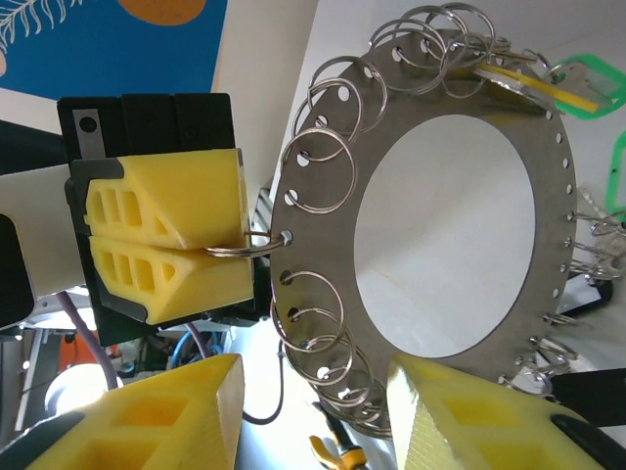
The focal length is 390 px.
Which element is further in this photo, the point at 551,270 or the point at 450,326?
the point at 450,326

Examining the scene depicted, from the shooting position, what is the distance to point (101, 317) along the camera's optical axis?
154 millimetres

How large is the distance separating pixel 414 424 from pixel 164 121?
0.479 feet

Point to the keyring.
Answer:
[329,235]

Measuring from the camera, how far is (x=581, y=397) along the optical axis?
184 millimetres

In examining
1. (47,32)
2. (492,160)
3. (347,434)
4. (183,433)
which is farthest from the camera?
(47,32)

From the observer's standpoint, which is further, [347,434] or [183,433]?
[347,434]

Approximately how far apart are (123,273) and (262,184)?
613mm

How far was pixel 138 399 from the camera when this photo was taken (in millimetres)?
70

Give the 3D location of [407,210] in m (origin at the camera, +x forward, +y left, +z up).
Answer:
(0.333, -0.083, 0.022)

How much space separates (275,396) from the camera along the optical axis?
550 mm

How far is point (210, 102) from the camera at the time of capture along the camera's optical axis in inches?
6.48

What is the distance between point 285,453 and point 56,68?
62.1cm

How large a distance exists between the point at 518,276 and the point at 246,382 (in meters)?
0.56

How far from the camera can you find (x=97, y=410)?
0.212ft

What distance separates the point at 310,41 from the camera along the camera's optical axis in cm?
60.3

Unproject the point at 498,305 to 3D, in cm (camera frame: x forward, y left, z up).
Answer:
(23.8, -11.7, -4.4)

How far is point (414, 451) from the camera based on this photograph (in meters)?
0.07
